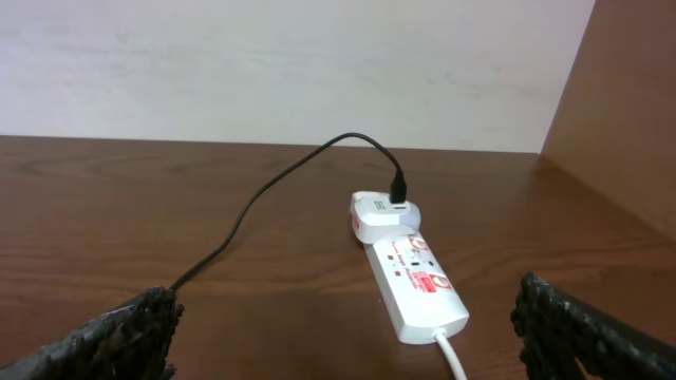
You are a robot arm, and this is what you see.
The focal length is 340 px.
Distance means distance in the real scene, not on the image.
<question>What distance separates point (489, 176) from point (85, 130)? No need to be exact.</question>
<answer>67 centimetres</answer>
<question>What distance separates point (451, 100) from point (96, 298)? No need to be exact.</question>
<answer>59 centimetres</answer>
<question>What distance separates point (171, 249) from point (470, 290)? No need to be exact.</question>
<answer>31 centimetres</answer>
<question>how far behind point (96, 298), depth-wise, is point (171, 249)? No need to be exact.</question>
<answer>6 centimetres</answer>
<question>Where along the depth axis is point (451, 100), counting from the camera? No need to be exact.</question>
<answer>63 centimetres</answer>
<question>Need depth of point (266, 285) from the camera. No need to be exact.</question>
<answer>32 centimetres</answer>
